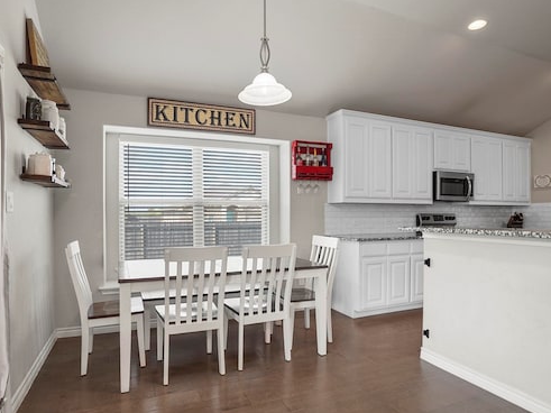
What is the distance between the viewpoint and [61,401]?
2.11 meters

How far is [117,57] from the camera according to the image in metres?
3.08

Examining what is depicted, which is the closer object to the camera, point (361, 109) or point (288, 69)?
point (288, 69)

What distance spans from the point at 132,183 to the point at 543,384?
375cm

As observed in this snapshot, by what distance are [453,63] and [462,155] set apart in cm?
151

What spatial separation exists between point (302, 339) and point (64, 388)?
1.99 meters

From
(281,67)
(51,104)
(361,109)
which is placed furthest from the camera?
(361,109)

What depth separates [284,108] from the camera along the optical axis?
4172 millimetres

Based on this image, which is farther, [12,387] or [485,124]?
[485,124]

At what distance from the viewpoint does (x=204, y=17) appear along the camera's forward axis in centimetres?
293

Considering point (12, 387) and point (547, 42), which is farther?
point (547, 42)

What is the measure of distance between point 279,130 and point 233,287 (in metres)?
1.97

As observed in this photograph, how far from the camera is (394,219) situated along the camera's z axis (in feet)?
16.4

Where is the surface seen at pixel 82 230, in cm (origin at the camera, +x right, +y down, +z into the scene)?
(-192, 24, 332)

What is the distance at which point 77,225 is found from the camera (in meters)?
3.30

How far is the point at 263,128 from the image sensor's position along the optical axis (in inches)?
163

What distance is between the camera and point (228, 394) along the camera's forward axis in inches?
88.4

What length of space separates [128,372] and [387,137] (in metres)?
3.82

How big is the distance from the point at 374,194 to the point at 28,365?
12.5 feet

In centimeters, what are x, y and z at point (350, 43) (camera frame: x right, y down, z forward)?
(72, -158, 347)

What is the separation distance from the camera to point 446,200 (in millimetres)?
4864

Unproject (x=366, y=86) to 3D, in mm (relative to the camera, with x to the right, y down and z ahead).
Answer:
(1038, -1377, 4129)

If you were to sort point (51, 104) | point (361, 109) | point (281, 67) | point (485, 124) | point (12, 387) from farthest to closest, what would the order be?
point (485, 124) → point (361, 109) → point (281, 67) → point (51, 104) → point (12, 387)
